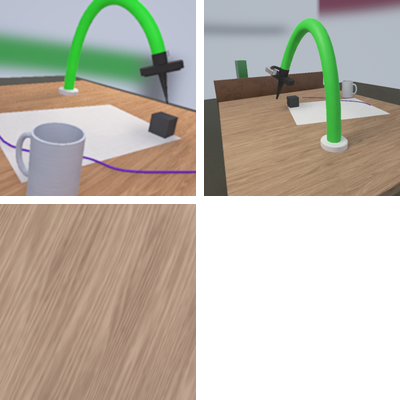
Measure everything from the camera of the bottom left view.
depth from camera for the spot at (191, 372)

0.26 m.

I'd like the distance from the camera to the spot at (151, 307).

0.24 m.

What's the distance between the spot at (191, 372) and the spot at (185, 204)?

0.14 m.

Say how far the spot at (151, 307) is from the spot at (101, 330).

0.04 m.

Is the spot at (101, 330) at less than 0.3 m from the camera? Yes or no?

Yes.

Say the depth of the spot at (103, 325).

0.23 m.

